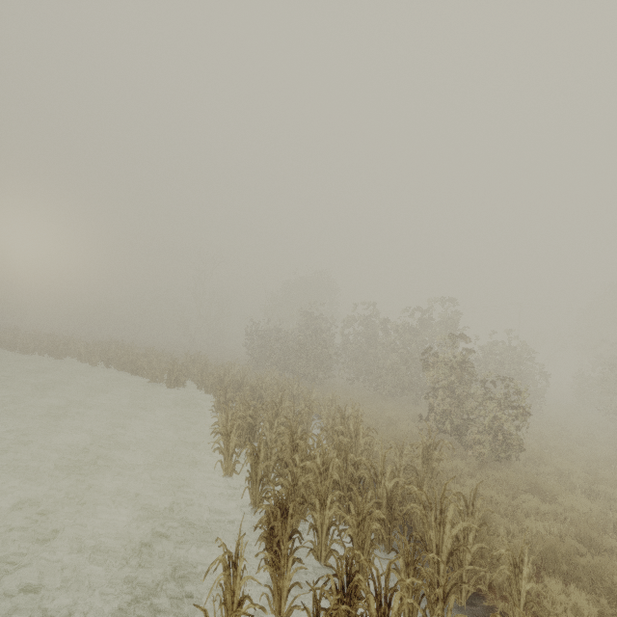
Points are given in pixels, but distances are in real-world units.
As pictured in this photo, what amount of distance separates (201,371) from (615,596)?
63.6 ft

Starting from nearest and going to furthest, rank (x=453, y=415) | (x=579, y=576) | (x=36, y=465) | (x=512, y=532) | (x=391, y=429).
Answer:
(x=579, y=576) → (x=512, y=532) → (x=36, y=465) → (x=453, y=415) → (x=391, y=429)

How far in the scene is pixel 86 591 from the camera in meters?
4.93

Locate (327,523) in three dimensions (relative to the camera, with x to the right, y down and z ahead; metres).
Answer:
(0.33, 3.77, 5.40)

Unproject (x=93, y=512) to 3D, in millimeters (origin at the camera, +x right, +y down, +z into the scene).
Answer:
(-4835, 4596, 6953)

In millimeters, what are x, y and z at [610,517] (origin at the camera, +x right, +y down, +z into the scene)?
(7428, 5130, 7582)

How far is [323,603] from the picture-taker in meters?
4.80

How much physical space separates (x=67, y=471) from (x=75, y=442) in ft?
7.61

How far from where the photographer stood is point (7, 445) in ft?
31.9

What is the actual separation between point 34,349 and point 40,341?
0.73 meters

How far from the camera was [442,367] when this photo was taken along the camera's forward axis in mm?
11883

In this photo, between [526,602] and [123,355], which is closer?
[526,602]

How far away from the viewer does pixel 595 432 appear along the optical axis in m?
18.2

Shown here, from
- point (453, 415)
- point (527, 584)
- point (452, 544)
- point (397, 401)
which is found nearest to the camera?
point (527, 584)

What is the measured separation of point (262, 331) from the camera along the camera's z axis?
3023cm

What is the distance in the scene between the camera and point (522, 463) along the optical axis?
11102 mm

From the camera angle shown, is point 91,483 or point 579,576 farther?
point 91,483

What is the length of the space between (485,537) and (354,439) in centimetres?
347

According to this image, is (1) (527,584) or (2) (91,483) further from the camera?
(2) (91,483)

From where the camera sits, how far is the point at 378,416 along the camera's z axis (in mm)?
14914

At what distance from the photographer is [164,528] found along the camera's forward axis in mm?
6504

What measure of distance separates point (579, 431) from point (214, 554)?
740 inches
